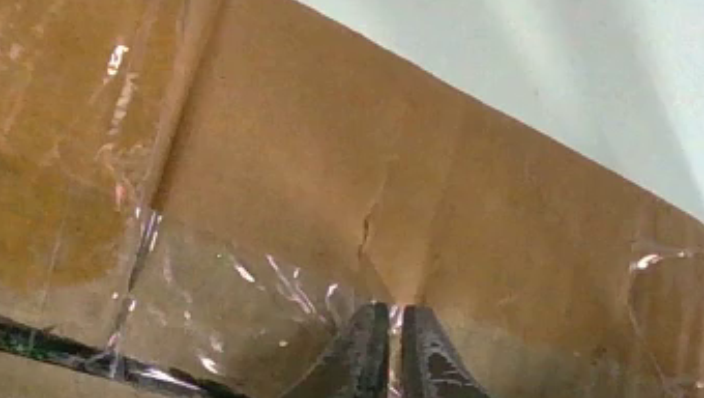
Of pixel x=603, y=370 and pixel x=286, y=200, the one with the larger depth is pixel x=603, y=370.
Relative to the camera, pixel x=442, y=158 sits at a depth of 168 mm.
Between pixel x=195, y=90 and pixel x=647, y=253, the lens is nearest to pixel x=195, y=90.
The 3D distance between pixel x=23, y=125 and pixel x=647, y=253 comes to 129 mm.
